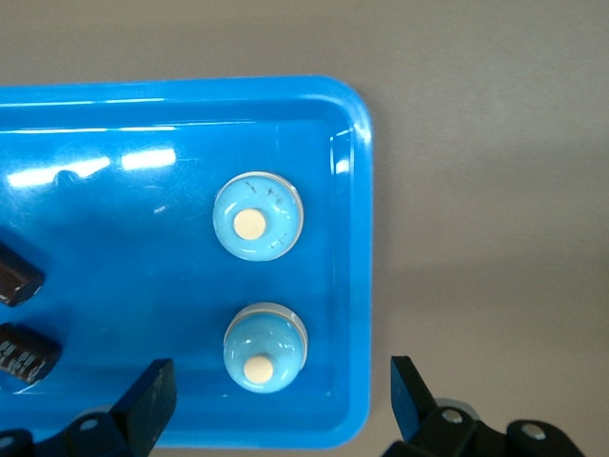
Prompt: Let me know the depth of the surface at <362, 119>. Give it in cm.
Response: 22.8

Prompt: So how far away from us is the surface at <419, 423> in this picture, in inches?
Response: 4.4

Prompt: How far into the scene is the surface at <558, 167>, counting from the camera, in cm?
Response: 25.9

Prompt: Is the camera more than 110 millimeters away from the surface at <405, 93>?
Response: Yes.

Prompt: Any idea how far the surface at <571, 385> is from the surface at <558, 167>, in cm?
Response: 17.2

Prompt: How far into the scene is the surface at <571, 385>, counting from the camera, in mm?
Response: 287

